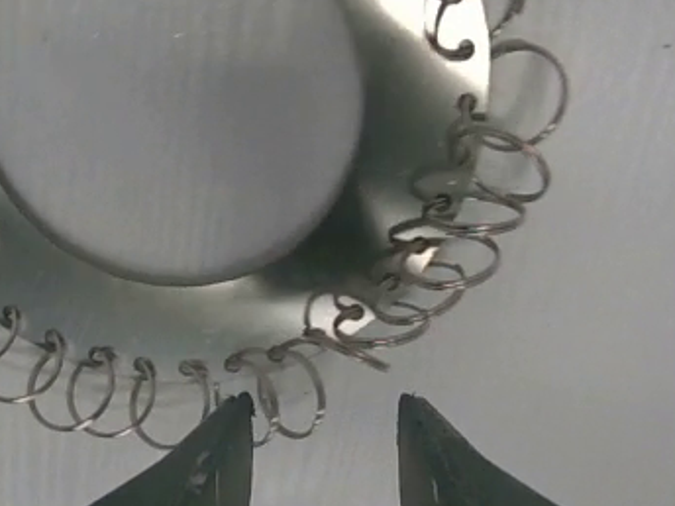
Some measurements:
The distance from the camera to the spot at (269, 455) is 20 centimeters.
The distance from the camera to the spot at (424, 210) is 18 centimeters.
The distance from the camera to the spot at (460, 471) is 10 centimeters.
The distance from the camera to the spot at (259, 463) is 20 centimeters.
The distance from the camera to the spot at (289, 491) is 21 centimeters.
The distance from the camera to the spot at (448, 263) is 18 centimeters.
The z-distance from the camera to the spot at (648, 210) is 18 centimeters.
